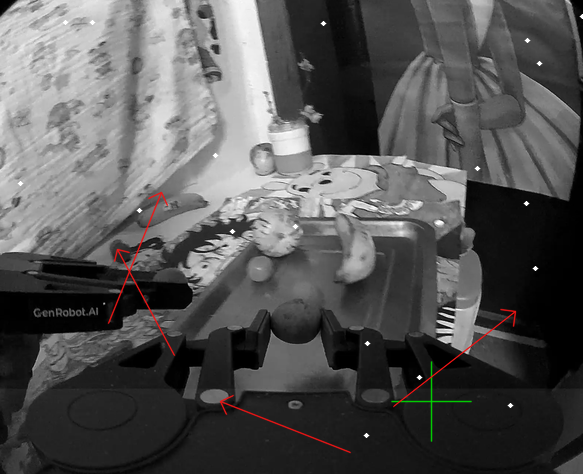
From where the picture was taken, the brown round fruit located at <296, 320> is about 138 mm away.
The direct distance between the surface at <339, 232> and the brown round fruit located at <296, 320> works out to 153 mm.
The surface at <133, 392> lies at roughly 49 mm from the camera.
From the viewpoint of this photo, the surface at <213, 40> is 496 mm away.
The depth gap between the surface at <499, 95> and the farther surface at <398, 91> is 157 mm.
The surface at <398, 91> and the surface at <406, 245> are 559 mm apart.
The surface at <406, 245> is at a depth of 267 mm.
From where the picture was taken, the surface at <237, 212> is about 436 mm away.
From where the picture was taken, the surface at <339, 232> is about 276 mm away.
